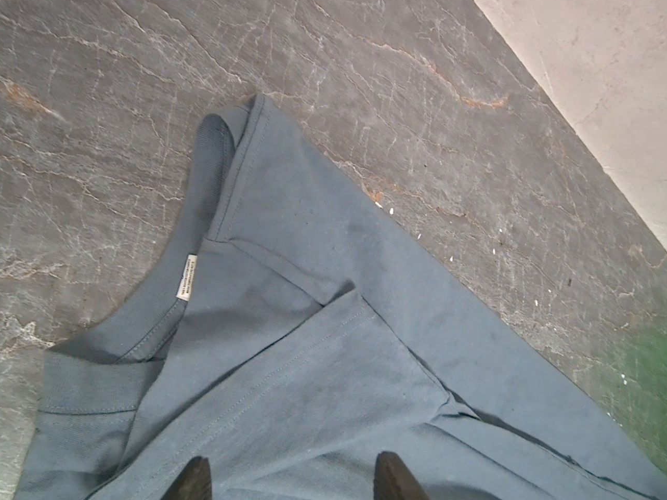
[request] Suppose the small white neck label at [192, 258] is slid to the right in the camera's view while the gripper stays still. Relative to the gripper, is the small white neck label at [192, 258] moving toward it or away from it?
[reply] toward it
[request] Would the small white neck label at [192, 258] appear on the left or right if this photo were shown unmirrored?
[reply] left
